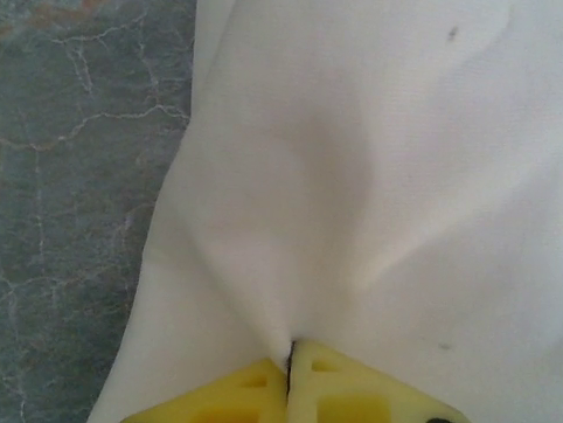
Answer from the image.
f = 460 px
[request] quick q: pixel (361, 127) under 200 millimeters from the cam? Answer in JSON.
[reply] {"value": true}
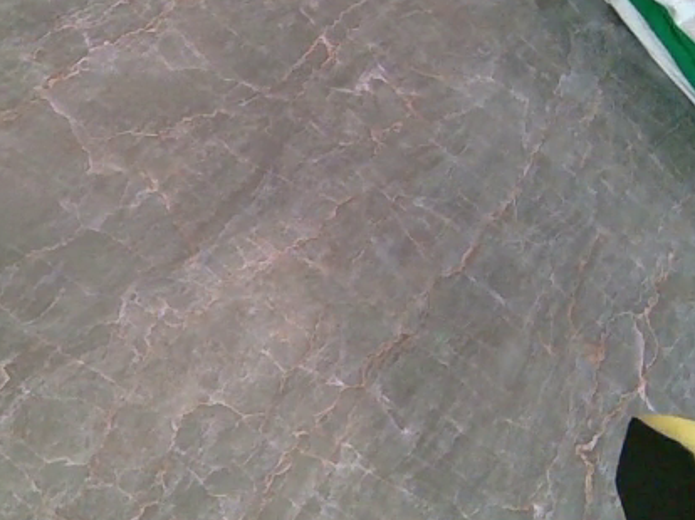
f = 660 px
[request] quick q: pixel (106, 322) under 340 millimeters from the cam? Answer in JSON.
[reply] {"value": true}
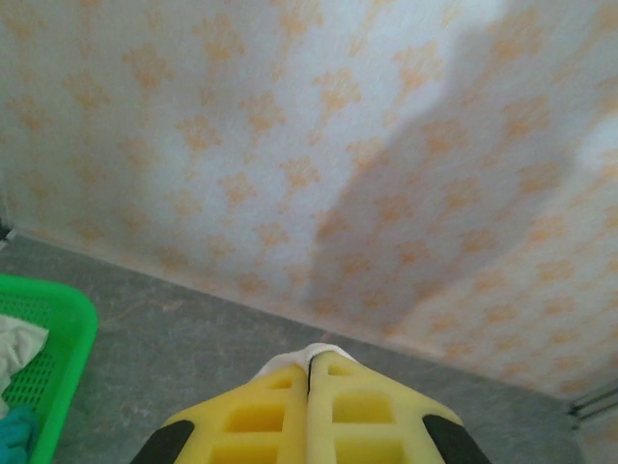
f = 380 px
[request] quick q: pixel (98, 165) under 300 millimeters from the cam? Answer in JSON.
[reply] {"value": false}
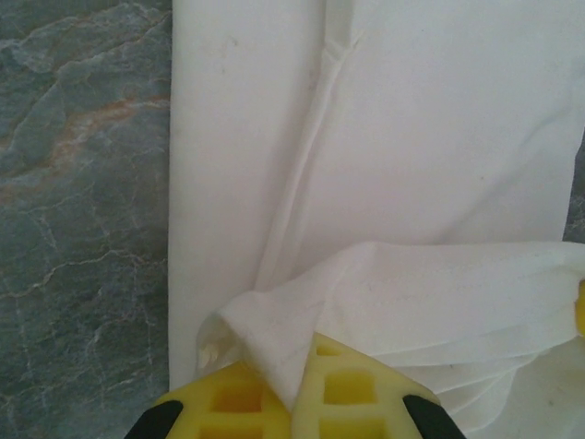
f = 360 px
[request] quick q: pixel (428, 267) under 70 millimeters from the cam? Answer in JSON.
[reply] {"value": false}
